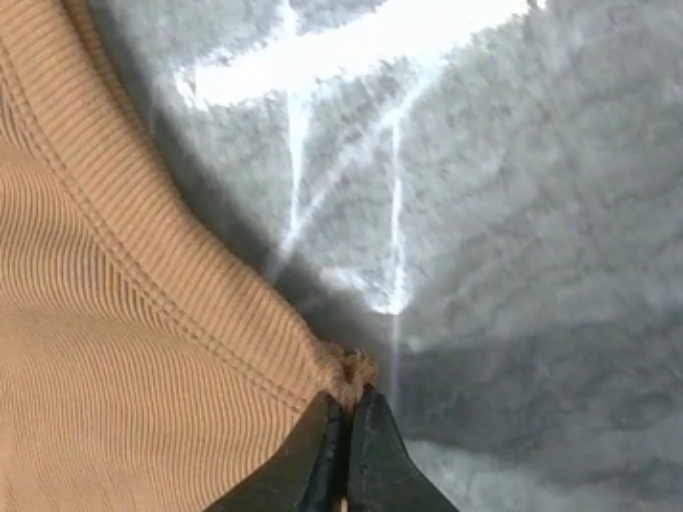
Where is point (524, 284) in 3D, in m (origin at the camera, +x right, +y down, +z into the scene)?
(0.031, 0.005, 0.127)

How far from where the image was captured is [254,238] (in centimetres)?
14.9

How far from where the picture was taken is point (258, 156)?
0.14 m

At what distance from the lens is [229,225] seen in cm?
15.1

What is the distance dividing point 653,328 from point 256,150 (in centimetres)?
7.7

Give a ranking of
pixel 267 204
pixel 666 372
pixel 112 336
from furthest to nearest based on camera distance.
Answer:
pixel 112 336 → pixel 267 204 → pixel 666 372

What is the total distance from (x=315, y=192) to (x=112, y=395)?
7.7cm

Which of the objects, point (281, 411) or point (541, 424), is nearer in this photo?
point (541, 424)

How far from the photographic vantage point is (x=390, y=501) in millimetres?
88

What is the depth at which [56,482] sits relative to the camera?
0.20 m

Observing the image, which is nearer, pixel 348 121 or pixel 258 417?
pixel 348 121

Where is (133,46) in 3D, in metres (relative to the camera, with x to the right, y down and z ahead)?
(-0.039, -0.039, 0.147)

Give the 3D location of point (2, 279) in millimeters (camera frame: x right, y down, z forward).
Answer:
(-76, 5, 173)

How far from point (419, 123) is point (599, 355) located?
0.163ft

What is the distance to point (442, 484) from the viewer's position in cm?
14.9

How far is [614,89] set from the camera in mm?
111

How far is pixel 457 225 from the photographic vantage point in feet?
0.42

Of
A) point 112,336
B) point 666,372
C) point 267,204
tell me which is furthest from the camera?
point 112,336

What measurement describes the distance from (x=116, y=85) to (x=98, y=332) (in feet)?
0.18

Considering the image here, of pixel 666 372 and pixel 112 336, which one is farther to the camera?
pixel 112 336

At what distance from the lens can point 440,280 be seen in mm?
134

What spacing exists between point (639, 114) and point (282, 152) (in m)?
0.06

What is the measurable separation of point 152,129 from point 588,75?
8.3cm
